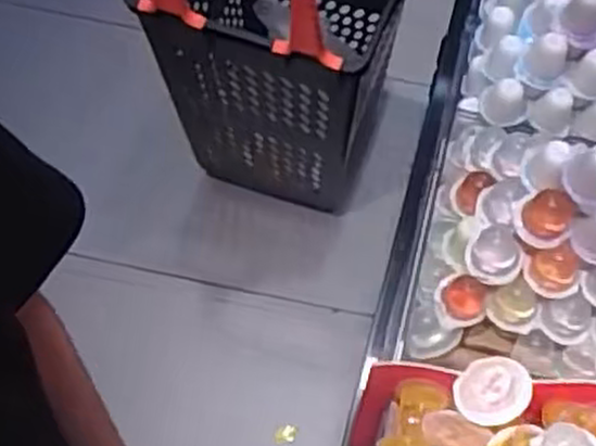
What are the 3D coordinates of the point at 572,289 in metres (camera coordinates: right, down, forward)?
(0.232, 0.056, 0.693)

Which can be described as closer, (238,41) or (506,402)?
(506,402)

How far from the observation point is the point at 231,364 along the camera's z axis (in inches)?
67.11

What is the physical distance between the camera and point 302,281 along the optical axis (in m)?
1.753

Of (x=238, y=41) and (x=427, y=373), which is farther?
(x=238, y=41)

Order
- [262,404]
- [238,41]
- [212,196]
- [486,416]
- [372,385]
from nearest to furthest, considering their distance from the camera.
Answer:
[486,416], [372,385], [238,41], [262,404], [212,196]

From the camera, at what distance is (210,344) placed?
5.653ft

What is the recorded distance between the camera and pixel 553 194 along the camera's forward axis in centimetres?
66.6

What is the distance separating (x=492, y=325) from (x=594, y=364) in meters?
0.095

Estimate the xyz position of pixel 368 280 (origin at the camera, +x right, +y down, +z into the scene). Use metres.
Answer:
(0.147, 0.120, 1.724)

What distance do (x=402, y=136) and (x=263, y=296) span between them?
1.497 feet

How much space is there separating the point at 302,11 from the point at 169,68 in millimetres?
444

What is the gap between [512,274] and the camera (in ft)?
2.302

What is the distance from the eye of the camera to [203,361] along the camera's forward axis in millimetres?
1711

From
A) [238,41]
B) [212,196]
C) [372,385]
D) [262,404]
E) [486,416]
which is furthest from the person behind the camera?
[212,196]

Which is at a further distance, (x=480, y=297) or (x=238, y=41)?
(x=238, y=41)

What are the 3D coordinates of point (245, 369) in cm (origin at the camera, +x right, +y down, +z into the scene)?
(-10.5, 29.8, 169.8)

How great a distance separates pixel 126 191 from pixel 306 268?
465mm

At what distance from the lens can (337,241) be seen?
1.761 m

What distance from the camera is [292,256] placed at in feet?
5.838

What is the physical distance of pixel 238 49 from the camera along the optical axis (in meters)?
1.310

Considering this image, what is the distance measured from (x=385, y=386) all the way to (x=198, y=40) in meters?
0.812

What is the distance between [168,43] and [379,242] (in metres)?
0.606
